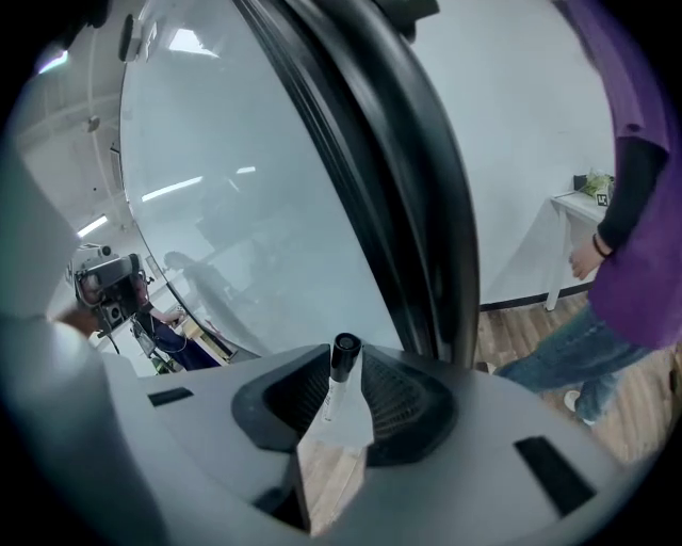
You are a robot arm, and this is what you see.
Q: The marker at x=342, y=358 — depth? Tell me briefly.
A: Looks like 101 mm.
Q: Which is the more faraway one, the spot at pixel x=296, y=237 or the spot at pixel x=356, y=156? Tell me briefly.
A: The spot at pixel x=296, y=237 is the farther one.
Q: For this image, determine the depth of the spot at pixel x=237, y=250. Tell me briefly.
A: Estimated at 111 mm.
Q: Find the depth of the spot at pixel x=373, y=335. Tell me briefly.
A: Roughly 103 mm from the viewpoint.
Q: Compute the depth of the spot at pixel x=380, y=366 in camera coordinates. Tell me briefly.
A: 79 mm.
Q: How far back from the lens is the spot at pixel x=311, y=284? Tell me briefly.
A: 95 mm.
